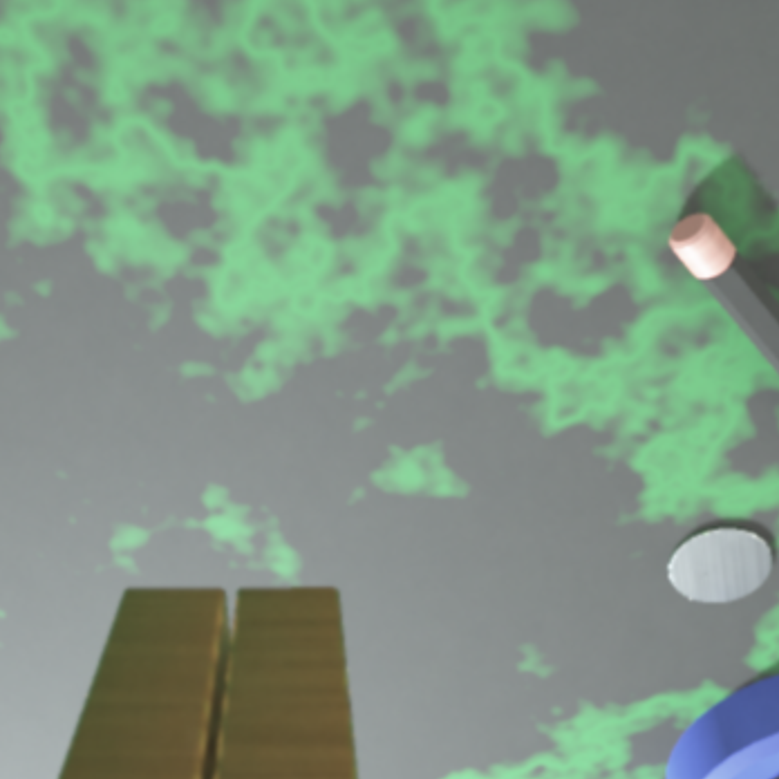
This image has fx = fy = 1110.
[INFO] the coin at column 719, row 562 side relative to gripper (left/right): Right.
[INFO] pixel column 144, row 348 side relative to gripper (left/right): Left.
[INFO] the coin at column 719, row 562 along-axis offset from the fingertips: 5.9 inches.
